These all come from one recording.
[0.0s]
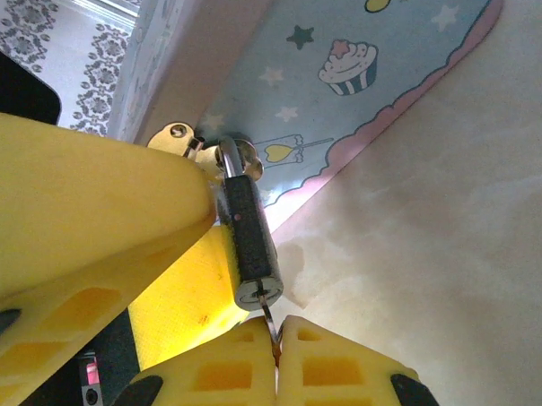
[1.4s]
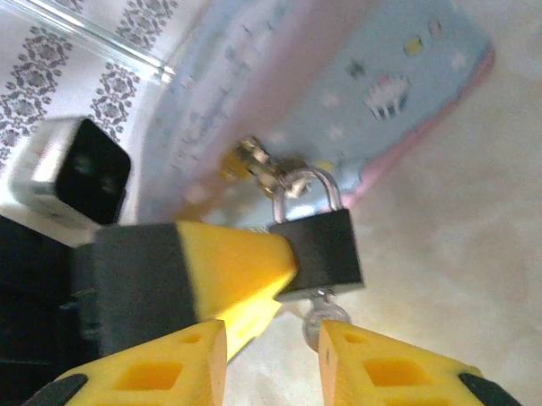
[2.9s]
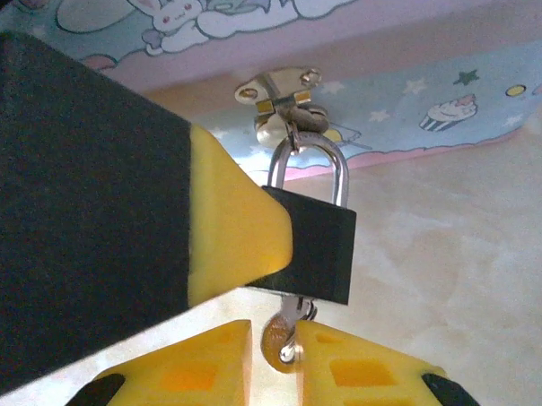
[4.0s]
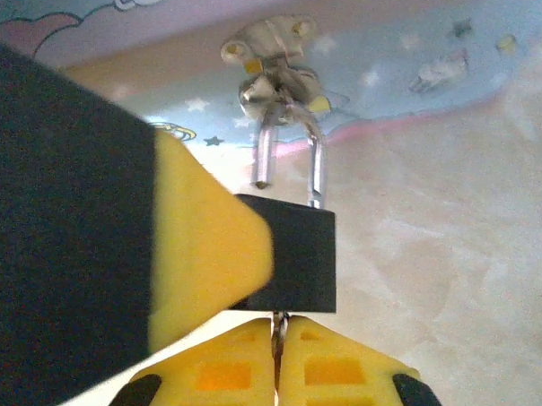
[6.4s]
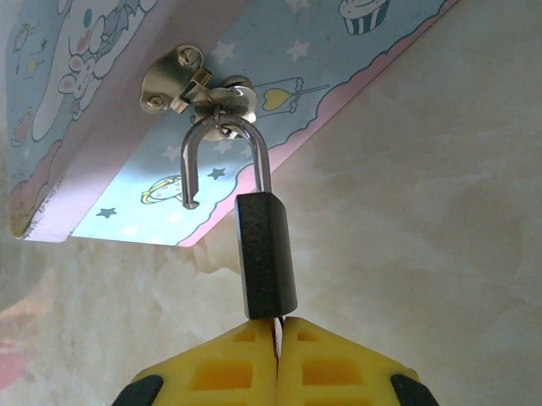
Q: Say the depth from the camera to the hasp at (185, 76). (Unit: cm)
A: From where the picture was taken, the hasp at (185, 76) is about 9.7 cm away.
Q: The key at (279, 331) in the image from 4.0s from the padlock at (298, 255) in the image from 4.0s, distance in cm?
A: The 3D distance between the key at (279, 331) in the image from 4.0s and the padlock at (298, 255) in the image from 4.0s comes to 1.9 cm.
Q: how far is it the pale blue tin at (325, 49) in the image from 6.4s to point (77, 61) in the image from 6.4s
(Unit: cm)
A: The Euclidean distance from the pale blue tin at (325, 49) in the image from 6.4s to point (77, 61) in the image from 6.4s measures 8.0 cm.
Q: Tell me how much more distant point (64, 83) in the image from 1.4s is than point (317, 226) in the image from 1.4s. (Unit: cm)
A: The depth offset of point (64, 83) in the image from 1.4s relative to point (317, 226) in the image from 1.4s is 54.4 cm.
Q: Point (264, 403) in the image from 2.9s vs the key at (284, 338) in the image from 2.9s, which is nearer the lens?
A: Of point (264, 403) in the image from 2.9s and the key at (284, 338) in the image from 2.9s, the lower depth value goes to the key at (284, 338) in the image from 2.9s.
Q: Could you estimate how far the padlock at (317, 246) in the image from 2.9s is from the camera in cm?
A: From where the picture was taken, the padlock at (317, 246) in the image from 2.9s is about 9.9 cm away.
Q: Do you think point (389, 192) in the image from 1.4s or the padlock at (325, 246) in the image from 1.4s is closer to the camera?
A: Measured from the camera, the closer of point (389, 192) in the image from 1.4s and the padlock at (325, 246) in the image from 1.4s is the padlock at (325, 246) in the image from 1.4s.
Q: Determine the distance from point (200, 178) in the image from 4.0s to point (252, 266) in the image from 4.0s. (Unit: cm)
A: Measured in 3D, the distance from point (200, 178) in the image from 4.0s to point (252, 266) in the image from 4.0s is 2.6 cm.
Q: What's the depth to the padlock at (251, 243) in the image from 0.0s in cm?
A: Along the camera's viewing axis, the padlock at (251, 243) in the image from 0.0s is 8.6 cm out.
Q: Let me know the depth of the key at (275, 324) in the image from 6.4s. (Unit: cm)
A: The depth of the key at (275, 324) in the image from 6.4s is 8.6 cm.
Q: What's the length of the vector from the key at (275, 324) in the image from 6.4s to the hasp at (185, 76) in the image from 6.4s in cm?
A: The direct distance between the key at (275, 324) in the image from 6.4s and the hasp at (185, 76) in the image from 6.4s works out to 7.0 cm.
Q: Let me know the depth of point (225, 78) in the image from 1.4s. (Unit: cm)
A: Point (225, 78) in the image from 1.4s has a depth from the camera of 14.7 cm.
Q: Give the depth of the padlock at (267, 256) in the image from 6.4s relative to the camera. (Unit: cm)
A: Measured from the camera, the padlock at (267, 256) in the image from 6.4s is 8.1 cm away.
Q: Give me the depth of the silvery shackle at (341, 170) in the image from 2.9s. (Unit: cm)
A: The distance between the lens and the silvery shackle at (341, 170) in the image from 2.9s is 11.4 cm.
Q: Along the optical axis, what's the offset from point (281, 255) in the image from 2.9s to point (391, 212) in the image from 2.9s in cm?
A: The range offset of point (391, 212) in the image from 2.9s beyond point (281, 255) in the image from 2.9s is 4.8 cm.
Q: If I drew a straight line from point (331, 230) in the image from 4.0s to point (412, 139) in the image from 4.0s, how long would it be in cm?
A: distance from point (331, 230) in the image from 4.0s to point (412, 139) in the image from 4.0s is roughly 6.4 cm
